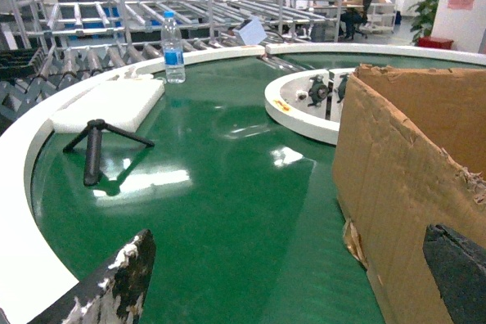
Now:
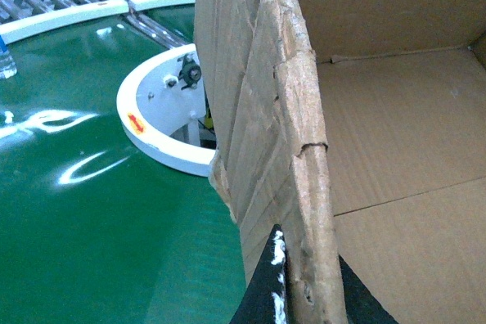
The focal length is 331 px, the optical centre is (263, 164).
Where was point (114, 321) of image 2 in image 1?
[272, 216]
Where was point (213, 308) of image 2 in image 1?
hidden
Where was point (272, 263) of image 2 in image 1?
on the gripper
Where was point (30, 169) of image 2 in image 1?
[197, 129]
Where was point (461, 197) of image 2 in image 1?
out of view
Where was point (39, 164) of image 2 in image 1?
[203, 127]
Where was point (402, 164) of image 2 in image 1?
out of view
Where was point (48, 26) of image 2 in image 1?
[206, 58]
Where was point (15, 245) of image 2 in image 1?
[190, 166]
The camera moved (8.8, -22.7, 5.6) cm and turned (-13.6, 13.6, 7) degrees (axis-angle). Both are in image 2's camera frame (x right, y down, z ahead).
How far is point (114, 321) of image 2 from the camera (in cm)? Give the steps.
In image 1: (272, 216)
Lens distortion: small
With the camera's turn undone = (272, 216) rotated by (13.6, -13.6, -7) degrees = (194, 140)
Parallax in y = 140 - 321 = -181 px
Pixels from centre = 140 - 164 = -24 px
Depth = (focal length * move down - pixels from centre * move ahead) / parallax = (331 * (-22.7) - (-24) * 5.6) / (-181) = (-7513.7 - (-134.4)) / (-181) = -7379.3 / (-181) = 40.8 cm
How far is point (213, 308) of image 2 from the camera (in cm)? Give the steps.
In image 1: hidden, so can't triangulate
Depth by eye: about 41.8 cm
